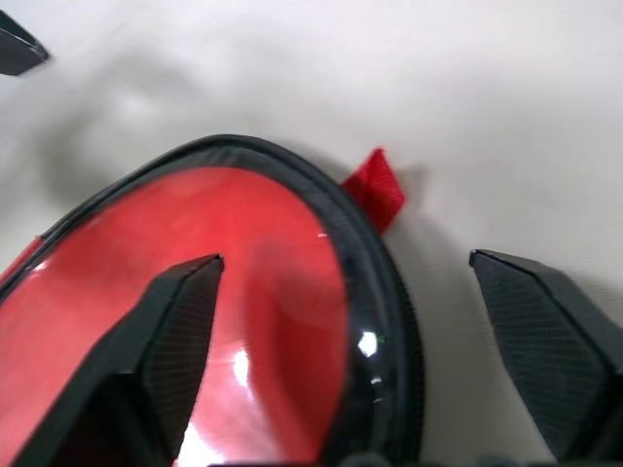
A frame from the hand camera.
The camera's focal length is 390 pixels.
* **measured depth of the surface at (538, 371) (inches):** 3
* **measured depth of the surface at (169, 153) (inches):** 7
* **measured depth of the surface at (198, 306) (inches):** 3
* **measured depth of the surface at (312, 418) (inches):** 4
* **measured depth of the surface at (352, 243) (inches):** 4
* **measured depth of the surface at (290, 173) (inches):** 5
